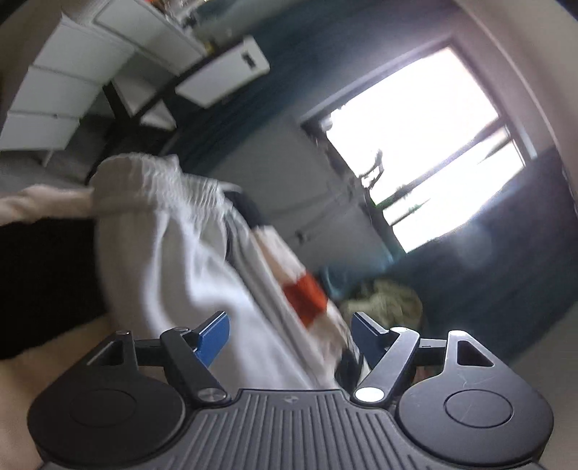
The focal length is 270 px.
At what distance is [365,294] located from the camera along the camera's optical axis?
4.743 ft

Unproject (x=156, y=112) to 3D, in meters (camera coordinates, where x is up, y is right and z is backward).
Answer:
(0.655, -0.639, -1.037)

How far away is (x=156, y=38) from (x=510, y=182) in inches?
84.66

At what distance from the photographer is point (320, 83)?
1.52 meters

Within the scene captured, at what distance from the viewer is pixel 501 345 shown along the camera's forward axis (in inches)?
59.45

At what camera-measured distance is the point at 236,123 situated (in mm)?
1553

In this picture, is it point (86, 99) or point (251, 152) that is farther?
point (251, 152)

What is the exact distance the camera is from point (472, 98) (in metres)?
1.44

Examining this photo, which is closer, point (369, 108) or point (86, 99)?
point (86, 99)

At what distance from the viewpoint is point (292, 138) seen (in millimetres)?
1610

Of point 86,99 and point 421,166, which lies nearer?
point 86,99

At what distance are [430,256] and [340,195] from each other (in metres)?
0.67

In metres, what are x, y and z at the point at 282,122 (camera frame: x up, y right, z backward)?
(0.827, -0.058, -1.597)

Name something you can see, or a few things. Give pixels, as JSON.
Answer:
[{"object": "bright window", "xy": [426, 145]}]

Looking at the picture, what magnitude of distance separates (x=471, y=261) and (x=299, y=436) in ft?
5.96

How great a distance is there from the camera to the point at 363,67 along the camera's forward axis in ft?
4.74

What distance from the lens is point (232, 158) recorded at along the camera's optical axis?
1701 millimetres
